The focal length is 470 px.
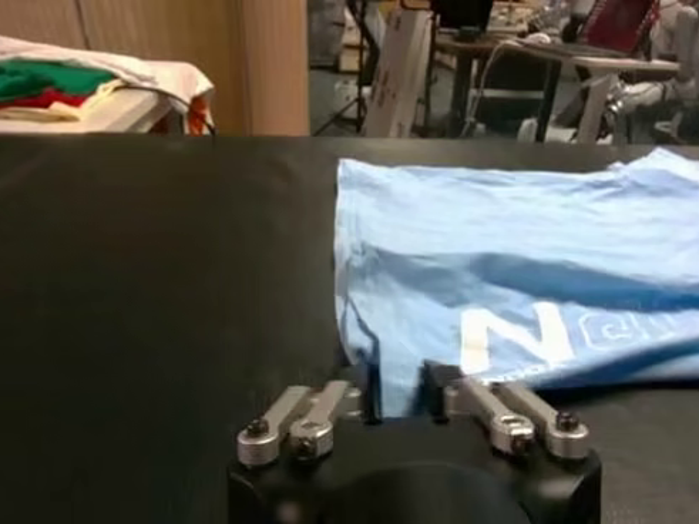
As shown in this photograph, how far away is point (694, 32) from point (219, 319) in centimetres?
224.2

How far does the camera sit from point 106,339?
261 mm

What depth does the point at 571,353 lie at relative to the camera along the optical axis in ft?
0.782

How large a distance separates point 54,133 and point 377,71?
2.648m

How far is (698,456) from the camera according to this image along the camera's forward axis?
0.197 meters

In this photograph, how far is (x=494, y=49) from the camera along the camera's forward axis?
1976 mm

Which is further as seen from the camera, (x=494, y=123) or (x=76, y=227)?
(x=494, y=123)

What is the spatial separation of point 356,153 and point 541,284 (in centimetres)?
30.5

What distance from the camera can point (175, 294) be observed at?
0.976 ft

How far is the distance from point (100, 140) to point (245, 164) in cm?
18.2

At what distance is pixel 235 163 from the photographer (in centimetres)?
49.5

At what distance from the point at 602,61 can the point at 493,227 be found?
1419 millimetres

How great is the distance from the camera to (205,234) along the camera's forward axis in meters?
0.365

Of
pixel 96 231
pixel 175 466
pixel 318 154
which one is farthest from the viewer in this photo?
pixel 318 154

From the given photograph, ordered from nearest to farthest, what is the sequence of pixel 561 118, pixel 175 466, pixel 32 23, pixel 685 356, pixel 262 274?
pixel 175 466 → pixel 685 356 → pixel 262 274 → pixel 32 23 → pixel 561 118

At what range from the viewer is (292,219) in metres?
0.388

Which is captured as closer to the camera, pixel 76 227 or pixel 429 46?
pixel 76 227

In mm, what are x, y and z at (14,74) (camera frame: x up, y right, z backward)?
(243, -434, -634)

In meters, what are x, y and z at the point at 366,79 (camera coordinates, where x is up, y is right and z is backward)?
(1.491, 0.145, -3.816)

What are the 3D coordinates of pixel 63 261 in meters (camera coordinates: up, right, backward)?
(0.000, -0.192, -0.326)

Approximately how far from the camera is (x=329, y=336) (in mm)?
267

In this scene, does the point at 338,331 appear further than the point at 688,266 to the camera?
No
